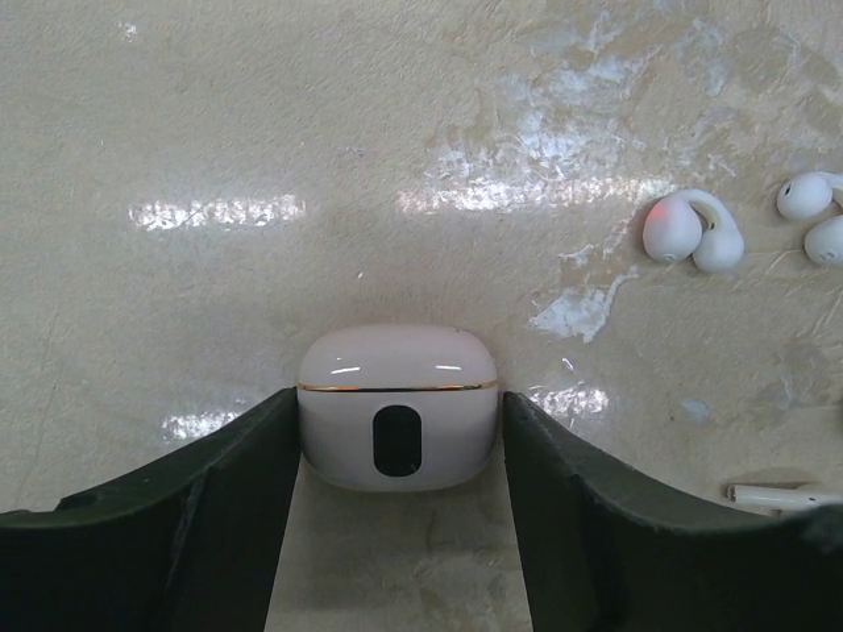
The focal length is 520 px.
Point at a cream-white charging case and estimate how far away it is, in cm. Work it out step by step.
Location: (397, 398)
Endpoints: (299, 408), (495, 408)
Apparent size = 495 - 299 = 196 px
Real size ≈ 5.1 cm
Depth = focal length * real size / apparent size = 520 * 5.1 / 196 = 13.5 cm
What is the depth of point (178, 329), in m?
0.149
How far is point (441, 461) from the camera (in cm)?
13.0
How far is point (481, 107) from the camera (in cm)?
14.6
